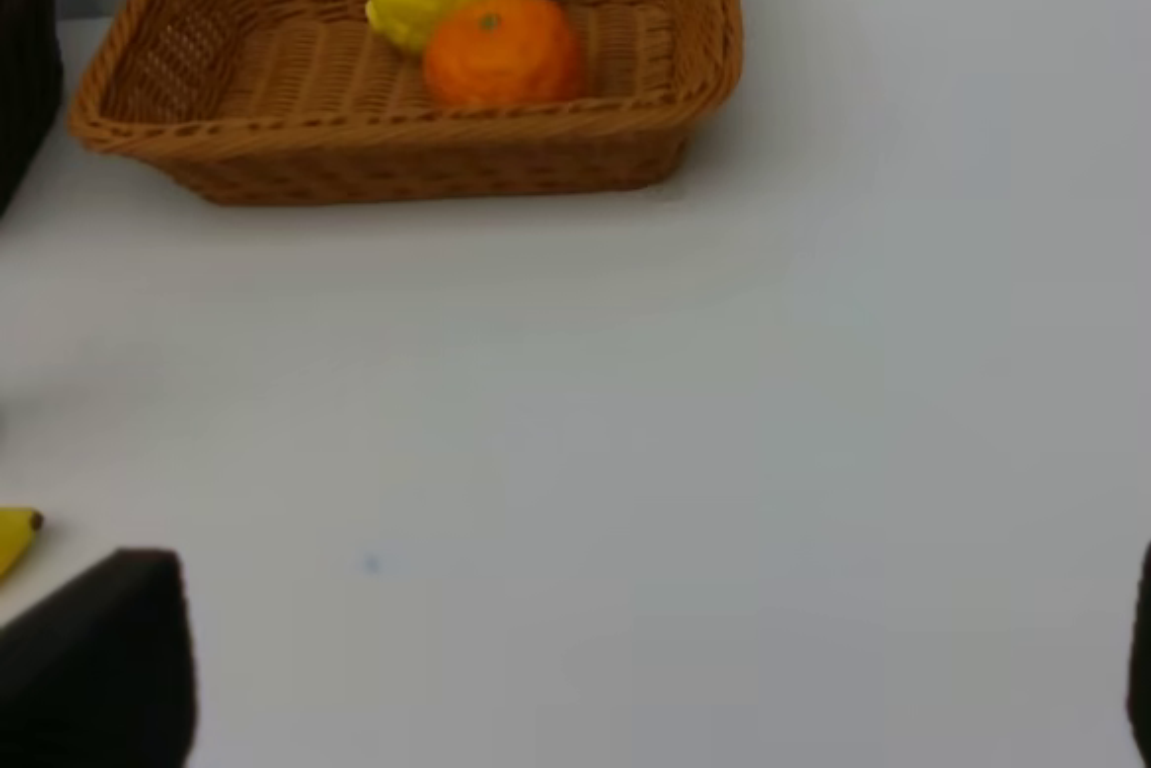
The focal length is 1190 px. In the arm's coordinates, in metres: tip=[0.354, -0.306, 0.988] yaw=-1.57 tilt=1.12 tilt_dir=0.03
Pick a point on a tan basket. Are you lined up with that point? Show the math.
Tan basket: pixel (235, 147)
Spot straight below the gripper: below the picture
Error right in the picture ≈ -0.187 m
Error up in the picture ≈ 0.333 m
Picture right, in the arm's axes = (cos(yaw), sin(yaw)) = (cos(-1.57), sin(-1.57)) = (0.001, -1.000)
Picture up, in the arm's axes = (-sin(yaw), cos(yaw)) = (1.000, 0.001)
Move = error right · picture right + error up · picture up = -0.187 · (0.001, -1.000) + 0.333 · (1.000, 0.001) = (0.333, 0.187) m
New position = tip + move = (0.354, -0.306) + (0.333, 0.187) = (0.687, -0.119) m
Distance to move = √(0.333² + 0.187²) = 0.382 m
Lined up (within 0.02 m)? 0.382 ≥ 0.02, so no
